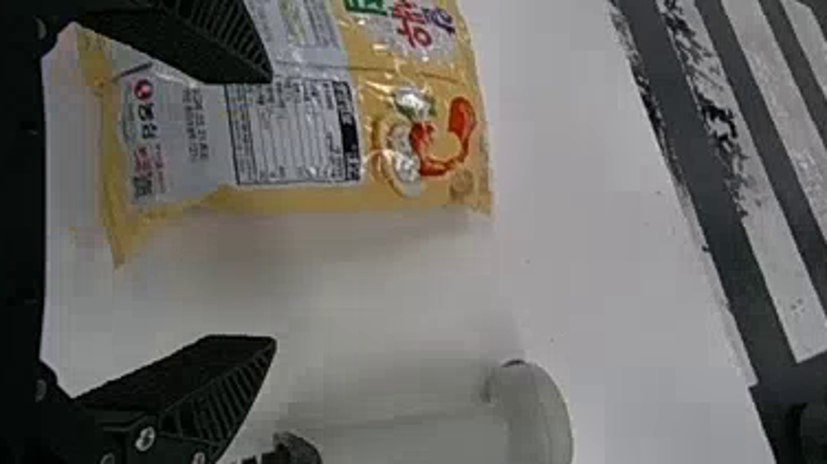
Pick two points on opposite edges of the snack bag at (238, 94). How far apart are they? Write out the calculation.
True size ≈ 22.0 cm
Opposite edges: (102, 114), (473, 62)
Apparent size = √((473 − 102)² + (114 − 62)²) = 375 px
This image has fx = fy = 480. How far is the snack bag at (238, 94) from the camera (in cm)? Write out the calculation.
Depth = focal length × true size / apparent size = 480 × 22.0 / 375 = 28.2 cm
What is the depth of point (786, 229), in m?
2.228
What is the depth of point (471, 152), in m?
0.312
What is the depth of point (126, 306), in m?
0.229
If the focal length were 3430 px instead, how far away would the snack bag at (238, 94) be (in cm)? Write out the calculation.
Depth = focal length × true size / apparent size = 3430 × 22.0 / 375 = 201.2 cm
